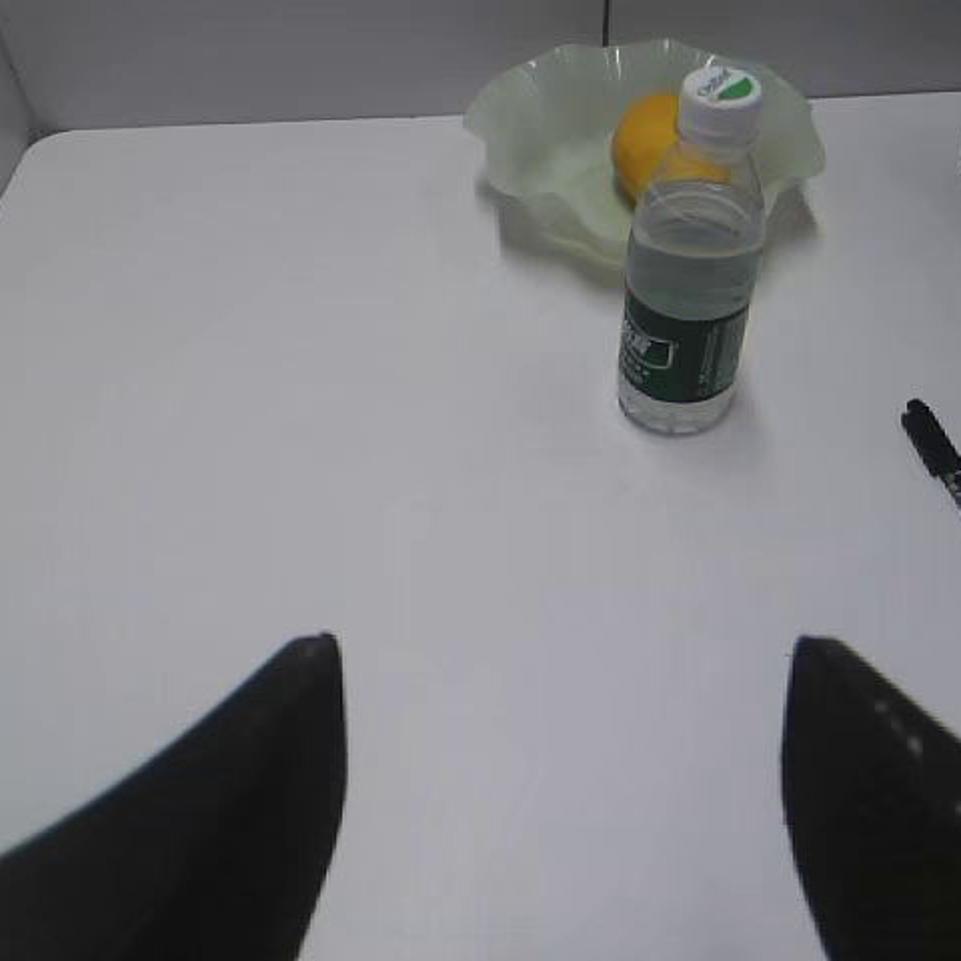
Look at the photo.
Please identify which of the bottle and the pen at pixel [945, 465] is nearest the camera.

the bottle

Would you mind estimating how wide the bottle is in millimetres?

roughly 53 mm

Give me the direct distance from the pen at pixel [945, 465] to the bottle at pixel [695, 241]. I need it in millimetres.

roughly 171 mm

